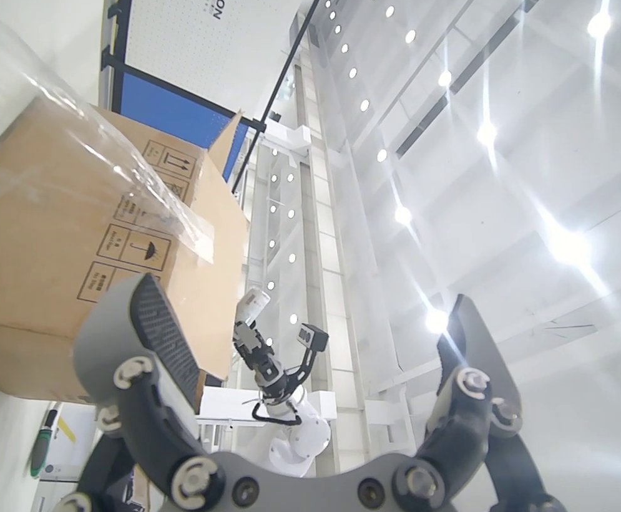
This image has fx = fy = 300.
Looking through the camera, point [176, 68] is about 7 ft away.
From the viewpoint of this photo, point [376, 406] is 22 ft away.
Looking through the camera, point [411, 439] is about 19 ft away.
